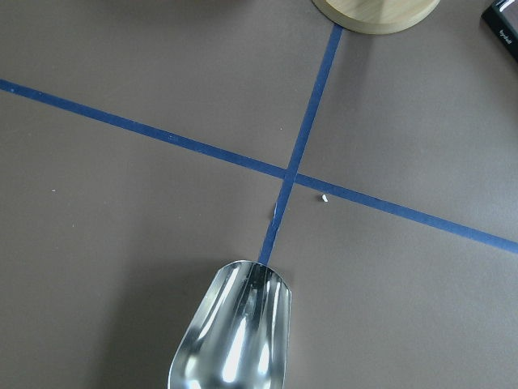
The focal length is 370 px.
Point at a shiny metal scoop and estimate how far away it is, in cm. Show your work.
Position in the image: (232, 348)
Edges: (190, 323), (288, 329)
Apparent size = √((288 − 190)² + (329 − 323)²) = 98 px
Real size ≈ 8.8 cm
Depth = focal length × real size / apparent size = 370 × 8.8 / 98 = 33.2 cm
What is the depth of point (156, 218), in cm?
35.8
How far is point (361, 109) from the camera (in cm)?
36.6
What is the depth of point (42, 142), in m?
0.363
